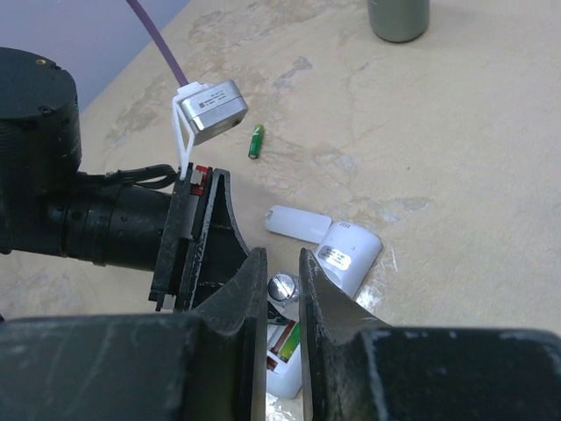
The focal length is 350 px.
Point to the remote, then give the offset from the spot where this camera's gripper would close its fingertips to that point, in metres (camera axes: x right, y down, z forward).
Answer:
(350, 254), offset (0.049, 0.012, 0.113)

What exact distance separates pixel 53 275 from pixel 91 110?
30.4cm

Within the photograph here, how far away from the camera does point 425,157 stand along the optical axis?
1.004 feet

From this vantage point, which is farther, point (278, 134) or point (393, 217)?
point (278, 134)

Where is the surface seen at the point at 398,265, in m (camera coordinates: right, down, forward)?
(0.086, 0.038, 0.269)

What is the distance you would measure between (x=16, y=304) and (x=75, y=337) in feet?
1.60

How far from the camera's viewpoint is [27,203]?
7.30 inches

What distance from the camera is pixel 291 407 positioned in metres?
0.25

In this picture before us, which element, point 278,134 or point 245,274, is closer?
point 245,274

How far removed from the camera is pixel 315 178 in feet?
1.11

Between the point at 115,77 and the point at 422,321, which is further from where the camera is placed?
the point at 115,77

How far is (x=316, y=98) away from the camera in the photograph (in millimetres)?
392

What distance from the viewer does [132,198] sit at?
0.22 meters

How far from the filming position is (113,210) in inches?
8.27

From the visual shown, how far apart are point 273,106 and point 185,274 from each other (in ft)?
0.86

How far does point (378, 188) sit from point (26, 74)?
10.03 inches

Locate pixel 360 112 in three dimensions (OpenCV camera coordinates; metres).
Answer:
(0.076, -0.108, 0.359)

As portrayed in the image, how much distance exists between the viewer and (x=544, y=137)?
0.28 m
